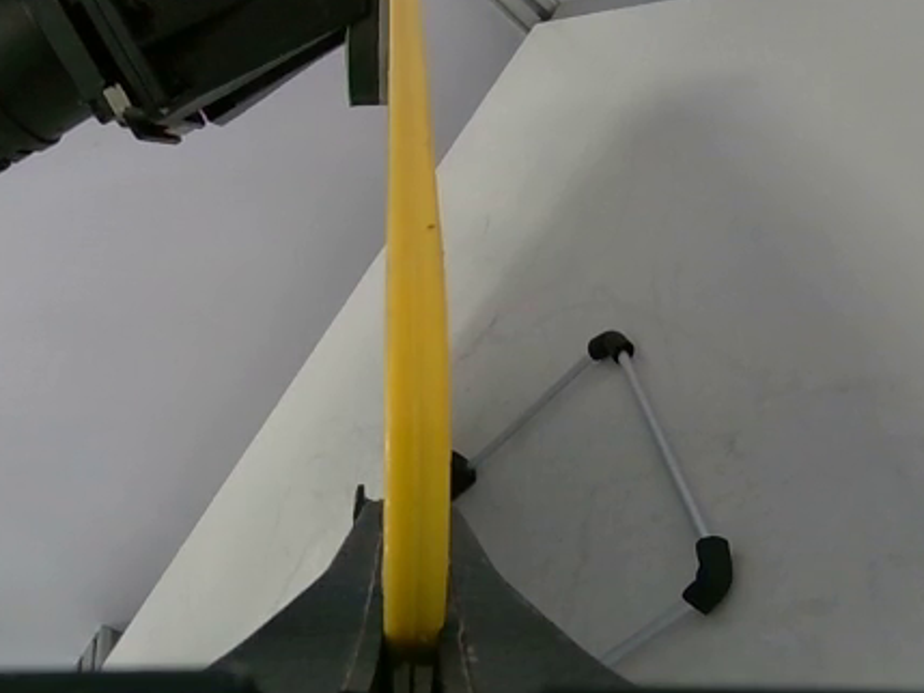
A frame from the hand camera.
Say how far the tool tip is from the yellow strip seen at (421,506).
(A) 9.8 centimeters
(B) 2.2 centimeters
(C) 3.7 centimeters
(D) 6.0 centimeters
D
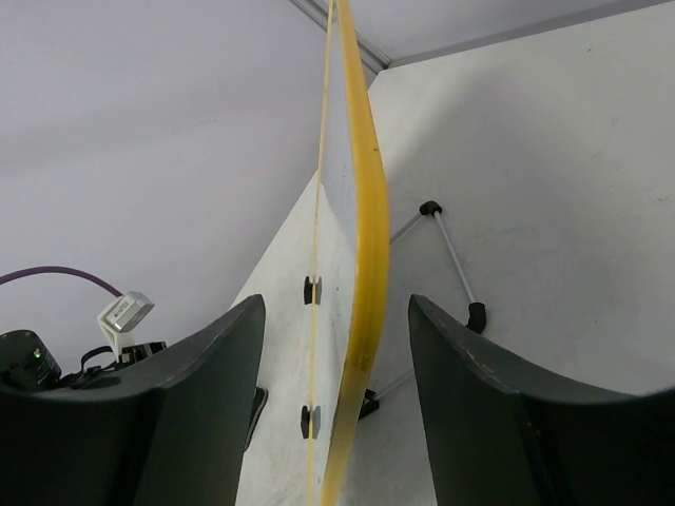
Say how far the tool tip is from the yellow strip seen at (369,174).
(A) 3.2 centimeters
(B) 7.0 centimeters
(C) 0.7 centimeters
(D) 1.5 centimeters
B
